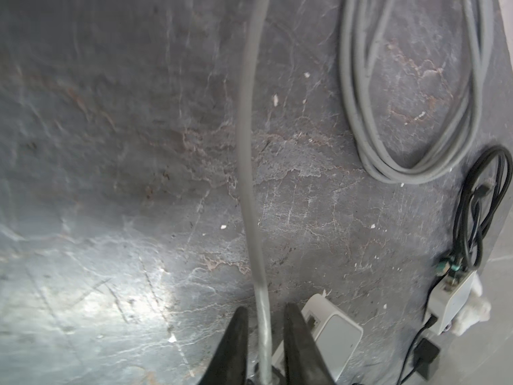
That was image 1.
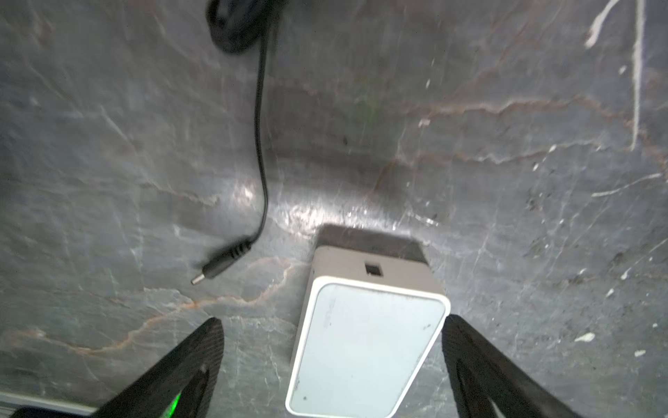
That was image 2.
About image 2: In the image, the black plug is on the left.
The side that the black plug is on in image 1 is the right.
